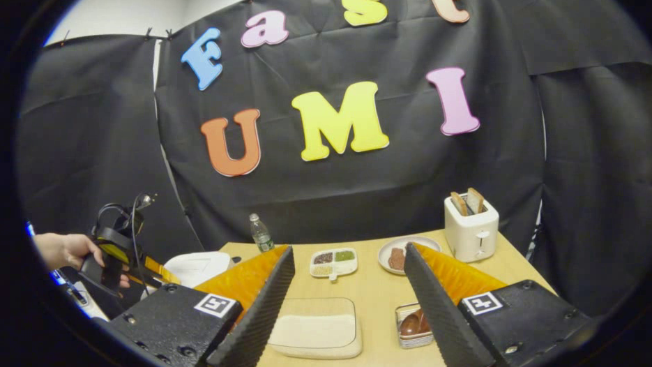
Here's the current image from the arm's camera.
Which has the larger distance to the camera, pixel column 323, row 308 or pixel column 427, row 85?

pixel column 427, row 85

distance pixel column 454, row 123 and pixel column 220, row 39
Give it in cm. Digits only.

121.4

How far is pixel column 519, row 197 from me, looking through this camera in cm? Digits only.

74.6

